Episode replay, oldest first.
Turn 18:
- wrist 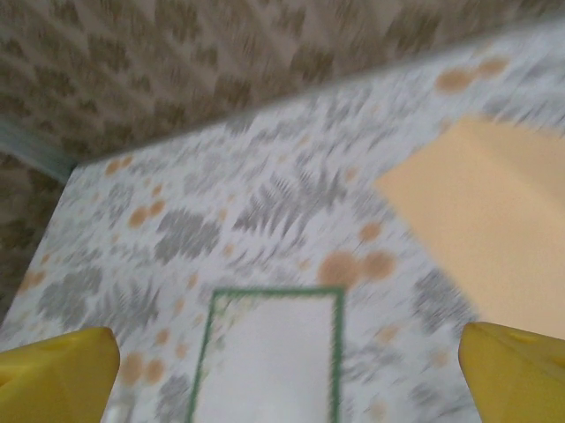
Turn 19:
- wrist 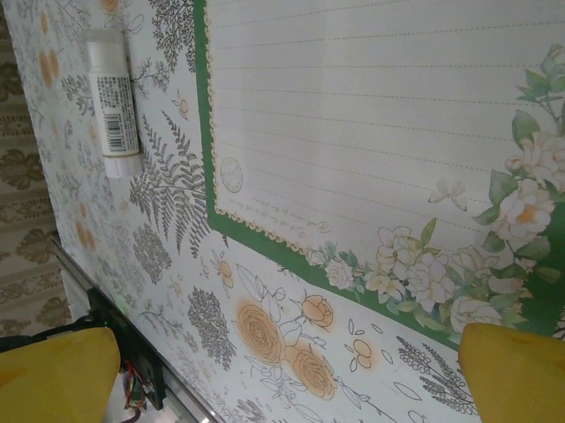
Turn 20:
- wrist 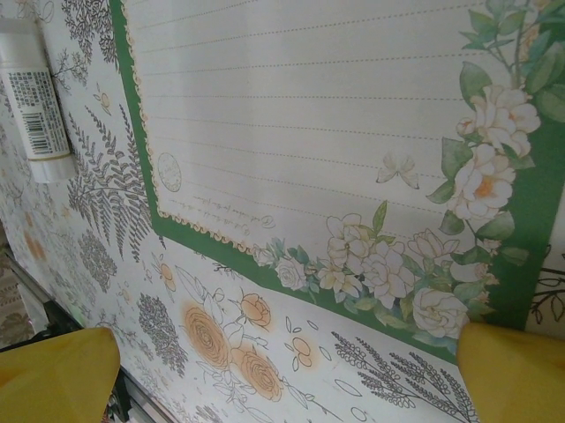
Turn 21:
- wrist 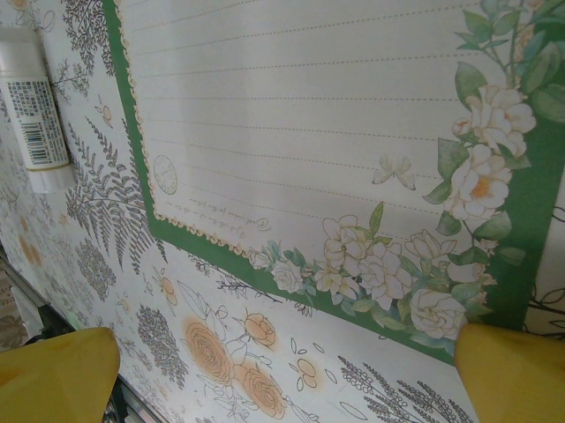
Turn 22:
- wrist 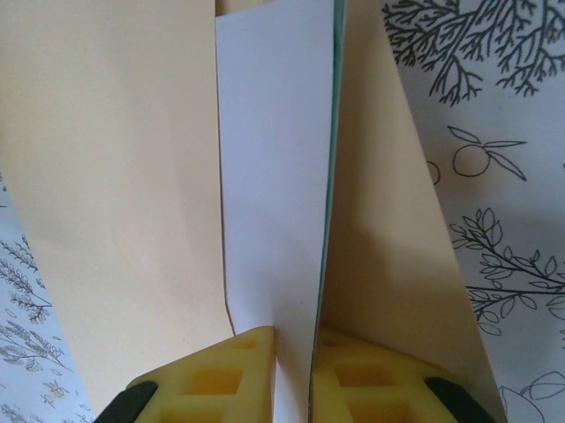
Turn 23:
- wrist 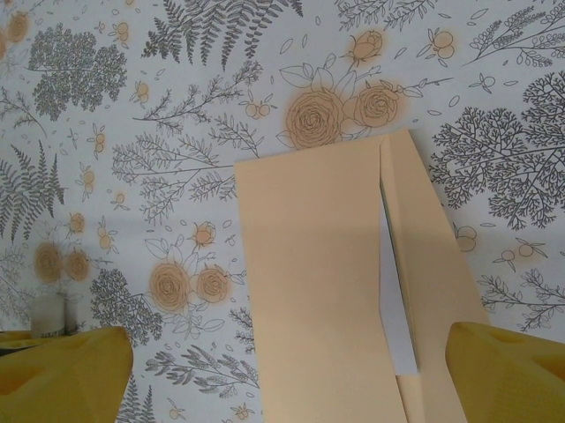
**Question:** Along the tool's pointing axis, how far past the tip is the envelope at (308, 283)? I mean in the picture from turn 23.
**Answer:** 121 mm.

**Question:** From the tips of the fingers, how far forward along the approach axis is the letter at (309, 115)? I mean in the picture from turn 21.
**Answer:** The letter at (309, 115): 34 mm.

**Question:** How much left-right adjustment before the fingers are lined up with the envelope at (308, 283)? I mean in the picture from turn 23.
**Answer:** My estimate is 16 mm right.

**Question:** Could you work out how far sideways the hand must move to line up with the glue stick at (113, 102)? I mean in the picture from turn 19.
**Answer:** 115 mm left to line up with the glue stick at (113, 102).

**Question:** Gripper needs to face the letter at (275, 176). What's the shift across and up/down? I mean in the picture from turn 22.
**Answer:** Needs 3 mm left and 46 mm up to point at the letter at (275, 176).

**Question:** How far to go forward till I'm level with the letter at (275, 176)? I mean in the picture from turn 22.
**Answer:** Roughly 5 mm.

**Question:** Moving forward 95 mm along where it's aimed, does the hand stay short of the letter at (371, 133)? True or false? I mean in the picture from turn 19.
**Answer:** false

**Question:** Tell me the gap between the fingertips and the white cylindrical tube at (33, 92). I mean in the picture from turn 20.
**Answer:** I estimate 222 mm.

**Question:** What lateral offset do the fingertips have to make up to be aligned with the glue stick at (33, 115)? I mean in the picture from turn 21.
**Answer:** 153 mm left, roughly.

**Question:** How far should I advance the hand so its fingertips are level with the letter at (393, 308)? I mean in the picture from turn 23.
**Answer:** 98 mm more.

